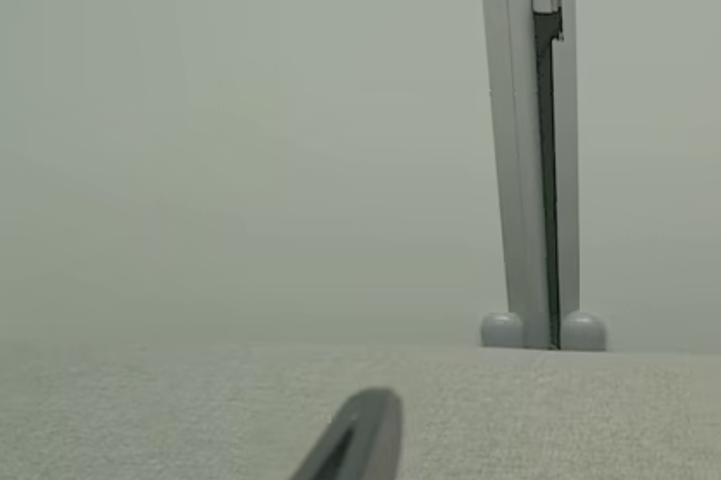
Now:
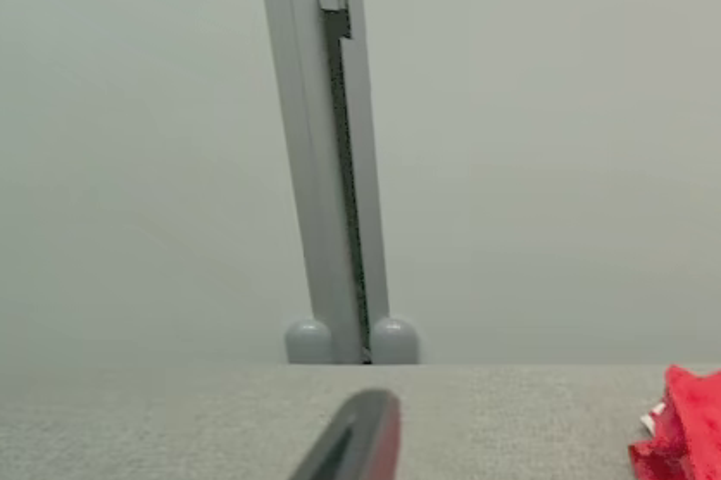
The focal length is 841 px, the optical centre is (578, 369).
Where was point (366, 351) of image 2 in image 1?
[555, 341]
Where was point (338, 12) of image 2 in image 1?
[550, 15]
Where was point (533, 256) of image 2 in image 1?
out of view
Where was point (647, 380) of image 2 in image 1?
out of view
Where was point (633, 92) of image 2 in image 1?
out of view
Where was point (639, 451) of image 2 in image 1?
out of view
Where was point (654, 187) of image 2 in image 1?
out of view
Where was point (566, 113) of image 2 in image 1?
out of view
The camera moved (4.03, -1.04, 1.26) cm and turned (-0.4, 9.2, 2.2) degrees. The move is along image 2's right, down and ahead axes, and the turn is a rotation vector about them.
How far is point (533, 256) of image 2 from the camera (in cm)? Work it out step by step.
Match in image 1: out of view, so can't triangulate
Depth by eye ≈ 67.7 cm
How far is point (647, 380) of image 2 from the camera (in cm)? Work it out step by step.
Match in image 1: out of view, so can't triangulate
Depth by eye ≈ 42.0 cm
